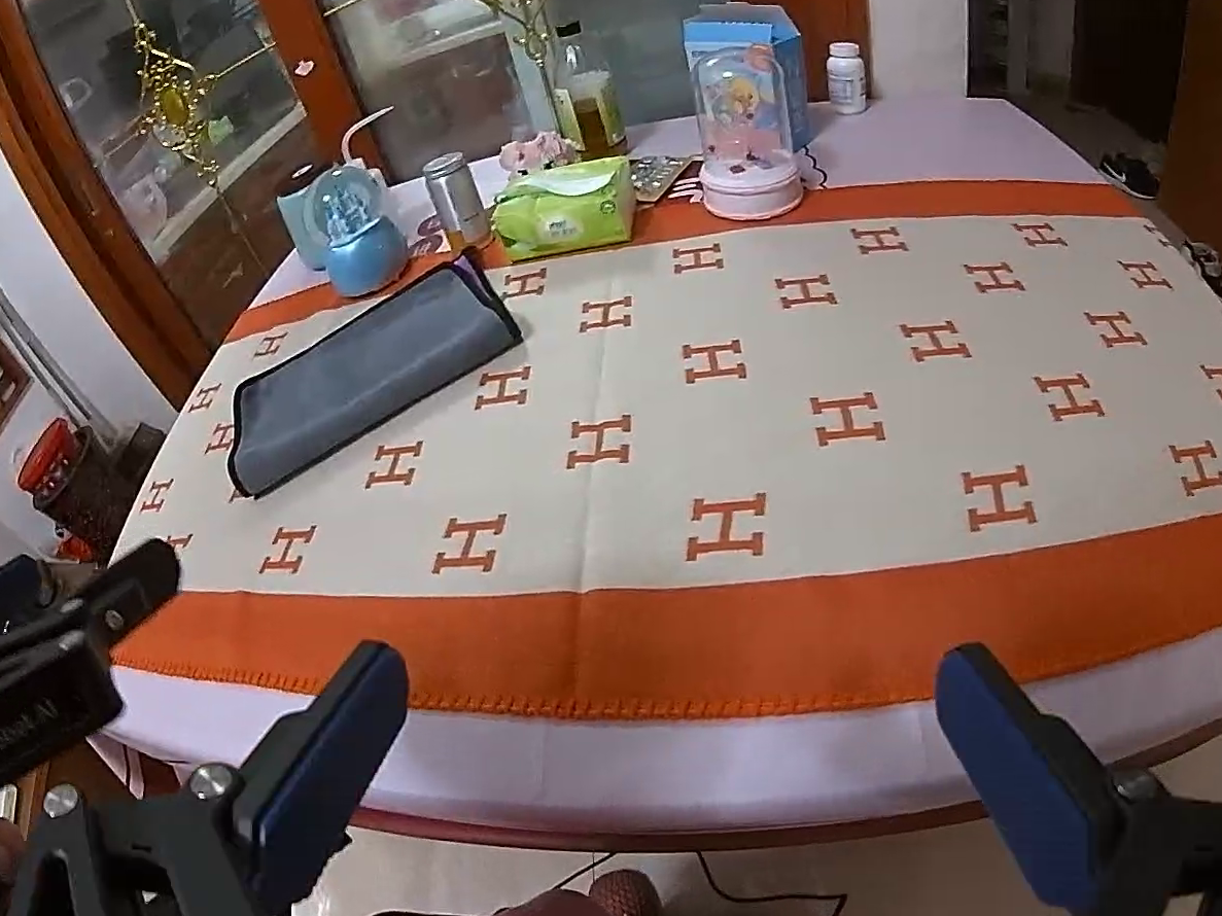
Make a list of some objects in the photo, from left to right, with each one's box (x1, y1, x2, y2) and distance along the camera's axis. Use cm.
gray zippered pouch: [228, 249, 523, 497]; 55.2 cm
glass dome figurine: [308, 163, 409, 297]; 62.0 cm
silver can: [423, 152, 491, 244]; 61.7 cm
green tissue pack: [491, 157, 635, 261]; 58.2 cm
blue box: [684, 2, 812, 149]; 57.9 cm
glass dome figurine: [693, 45, 803, 220]; 58.4 cm
white pill bottle: [827, 41, 868, 114]; 71.7 cm

